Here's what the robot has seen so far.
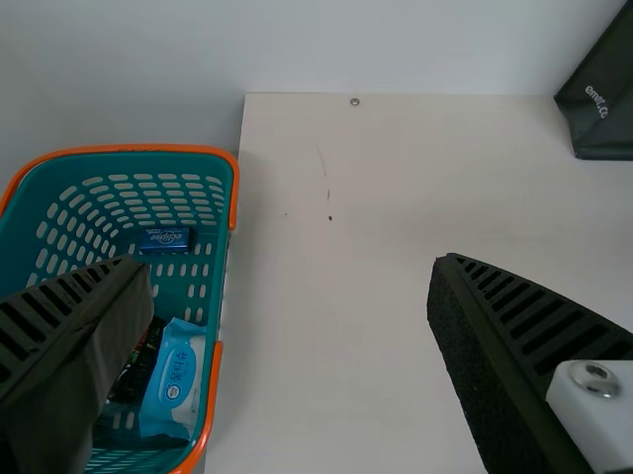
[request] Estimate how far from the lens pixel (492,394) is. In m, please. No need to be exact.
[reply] 0.08 meters
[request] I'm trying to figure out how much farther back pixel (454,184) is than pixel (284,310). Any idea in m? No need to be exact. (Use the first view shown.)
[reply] 0.08 meters
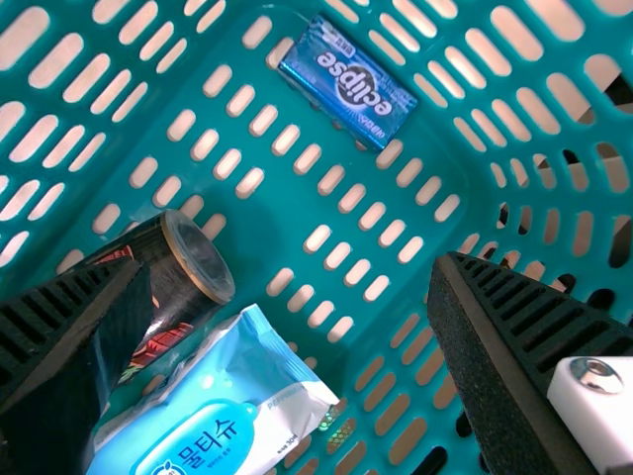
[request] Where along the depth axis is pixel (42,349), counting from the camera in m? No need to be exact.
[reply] 0.08 meters
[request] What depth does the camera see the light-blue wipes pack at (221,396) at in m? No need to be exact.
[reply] 0.21 meters
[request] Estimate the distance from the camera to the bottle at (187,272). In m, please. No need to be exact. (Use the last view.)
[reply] 0.18 meters
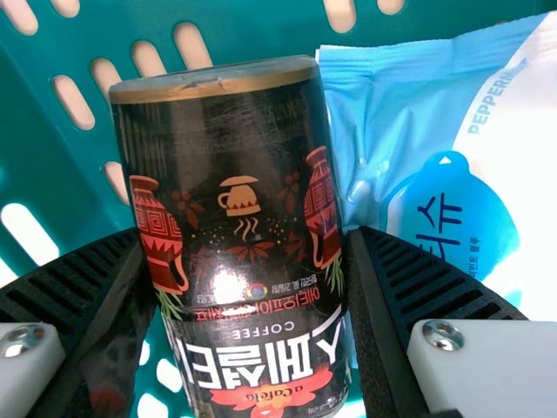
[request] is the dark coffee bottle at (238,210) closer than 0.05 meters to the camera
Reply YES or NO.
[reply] NO
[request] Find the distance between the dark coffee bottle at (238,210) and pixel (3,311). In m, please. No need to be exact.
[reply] 0.06 meters
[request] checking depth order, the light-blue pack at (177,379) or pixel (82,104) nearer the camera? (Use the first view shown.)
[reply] The light-blue pack at (177,379)
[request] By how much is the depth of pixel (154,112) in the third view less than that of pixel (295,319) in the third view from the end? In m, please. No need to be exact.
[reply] 0.36 meters
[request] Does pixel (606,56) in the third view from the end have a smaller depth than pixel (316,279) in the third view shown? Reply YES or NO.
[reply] NO
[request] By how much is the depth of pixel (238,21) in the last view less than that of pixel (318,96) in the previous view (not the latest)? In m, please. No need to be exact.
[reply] 0.10 meters
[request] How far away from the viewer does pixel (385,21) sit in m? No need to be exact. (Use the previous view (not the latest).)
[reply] 0.19 meters
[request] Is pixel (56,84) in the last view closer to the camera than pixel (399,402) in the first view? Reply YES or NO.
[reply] YES
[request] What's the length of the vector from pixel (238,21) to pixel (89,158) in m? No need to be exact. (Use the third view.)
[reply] 0.08 meters
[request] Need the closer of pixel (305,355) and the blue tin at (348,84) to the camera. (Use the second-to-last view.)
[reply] The blue tin at (348,84)
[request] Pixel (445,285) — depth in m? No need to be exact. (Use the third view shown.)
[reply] 0.08 meters
